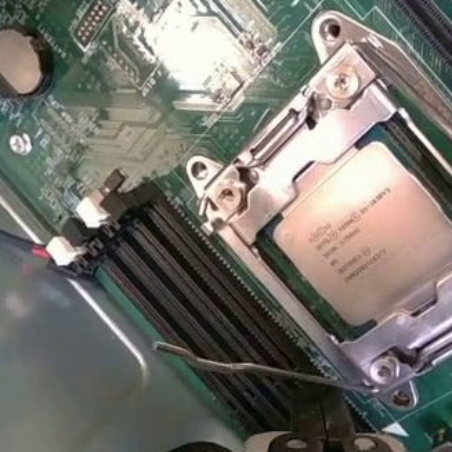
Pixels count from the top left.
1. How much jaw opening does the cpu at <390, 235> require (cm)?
4 centimetres
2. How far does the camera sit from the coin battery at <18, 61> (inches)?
7 inches
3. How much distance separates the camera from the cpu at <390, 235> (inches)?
6 inches
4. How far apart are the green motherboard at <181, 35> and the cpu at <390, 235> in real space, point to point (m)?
0.08 metres
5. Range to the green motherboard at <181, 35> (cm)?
16 centimetres
